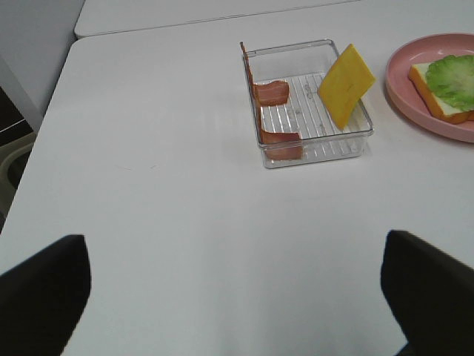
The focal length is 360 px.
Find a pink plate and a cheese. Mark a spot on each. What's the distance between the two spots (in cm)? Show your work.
Pink plate: at (430, 48), depth ~ 55.0 cm
Cheese: at (349, 78), depth ~ 46.5 cm
Offset in the image plane ~ 15.9 cm
Depth offset = 55.0 - 46.5 = 8.5 cm
Distance = sqrt(offset in the image plane**2 + depth offset**2) = sqrt(15.9**2 + 8.5**2) = 18.0 cm
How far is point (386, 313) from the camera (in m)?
0.335
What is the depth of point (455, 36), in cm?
54.0
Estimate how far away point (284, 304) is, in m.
0.348
